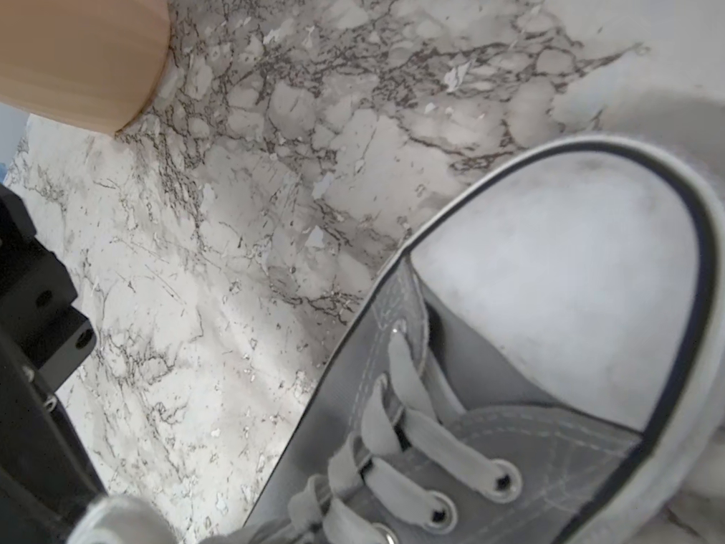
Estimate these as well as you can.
closer one? the spot at [52, 193] / the spot at [440, 175]
Answer in JSON.
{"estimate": "spot at [440, 175]"}
closer one? the spot at [574, 459] / the spot at [403, 233]
Answer in JSON.
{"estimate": "spot at [574, 459]"}
How far away from the viewer does the spot at [445, 26] sit? [meters] A rough figure will do. Answer in JSON.
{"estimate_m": 0.21}
How far apart are the spot at [403, 233] and the spot at [380, 126] in real space, point to point? [meters] A rough figure will do. Answer in JSON.
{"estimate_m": 0.05}
I want to know how far the spot at [256, 274] is from the spot at [52, 193]. [meters] A rough figure will do. Answer in JSON.
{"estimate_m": 0.29}
